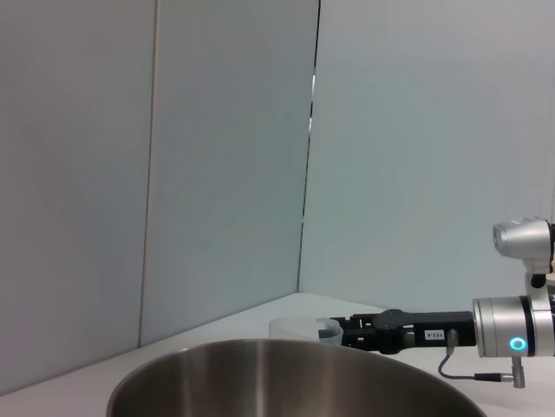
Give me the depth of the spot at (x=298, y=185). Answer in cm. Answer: 94.3 cm
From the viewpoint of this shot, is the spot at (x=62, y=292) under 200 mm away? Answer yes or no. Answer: no
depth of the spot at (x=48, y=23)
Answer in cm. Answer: 48.5 cm
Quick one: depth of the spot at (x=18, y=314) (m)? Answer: 0.489 m
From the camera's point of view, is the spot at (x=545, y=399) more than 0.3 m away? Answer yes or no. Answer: yes
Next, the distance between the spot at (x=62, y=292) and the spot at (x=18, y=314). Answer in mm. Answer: 48 mm
